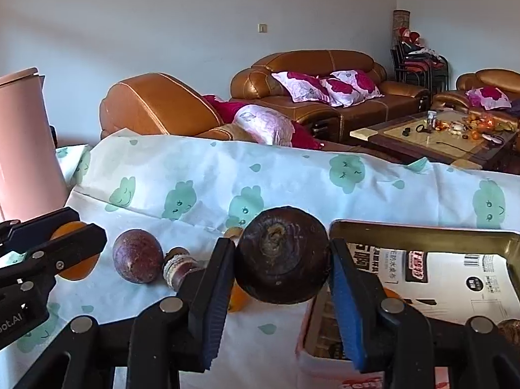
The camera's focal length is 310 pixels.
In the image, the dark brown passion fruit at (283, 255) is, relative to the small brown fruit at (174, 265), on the right.
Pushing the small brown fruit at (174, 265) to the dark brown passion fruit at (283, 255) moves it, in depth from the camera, closer
